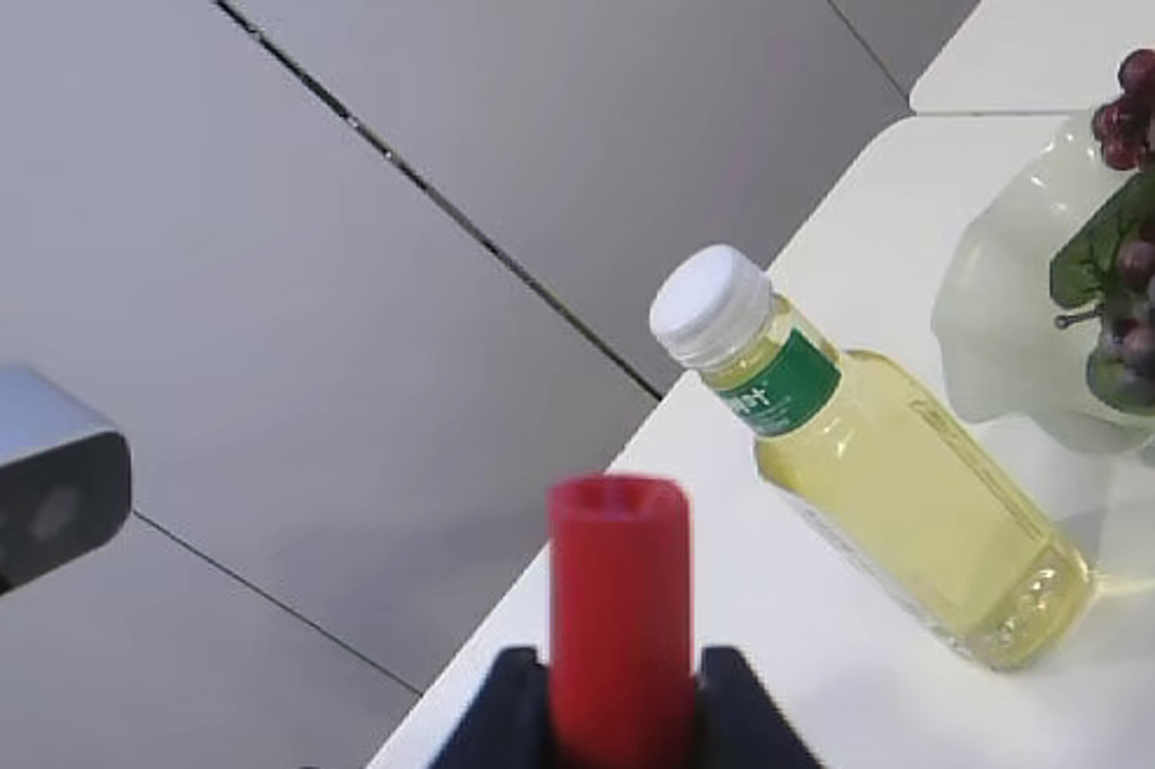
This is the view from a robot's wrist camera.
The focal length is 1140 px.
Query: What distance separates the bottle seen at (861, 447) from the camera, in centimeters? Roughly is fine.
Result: 40 centimeters.
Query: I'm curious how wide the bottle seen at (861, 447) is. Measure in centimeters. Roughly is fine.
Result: 6 centimeters.
